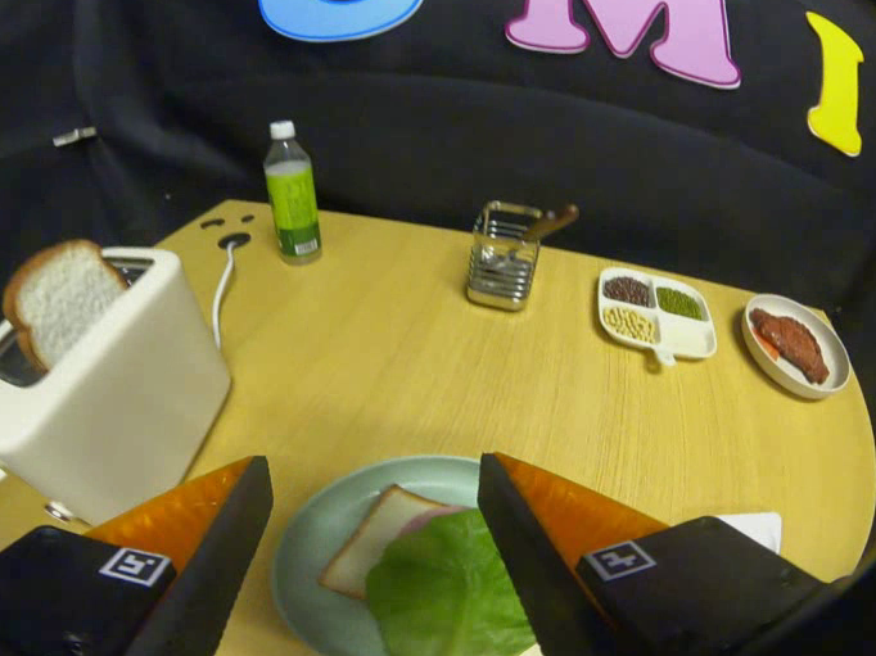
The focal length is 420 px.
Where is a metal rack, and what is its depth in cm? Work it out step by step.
Position in the image: (506, 257)
Endpoints: (471, 249), (536, 261)
Apparent size = √((536 − 471)² + (261 − 249)²) = 66 px
Actual size ≈ 7.6 cm
Distance = focal length × actual size / apparent size = 420 × 7.6 / 66 = 48.4 cm
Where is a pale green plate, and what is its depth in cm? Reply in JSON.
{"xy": [319, 564], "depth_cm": 22.8}
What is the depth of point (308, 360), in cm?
43.1
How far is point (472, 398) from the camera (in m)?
0.379
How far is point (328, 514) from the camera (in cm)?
25.4
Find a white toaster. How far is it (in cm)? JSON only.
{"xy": [102, 397], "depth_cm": 21.0}
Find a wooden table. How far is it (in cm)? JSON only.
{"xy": [383, 358], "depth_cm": 43.0}
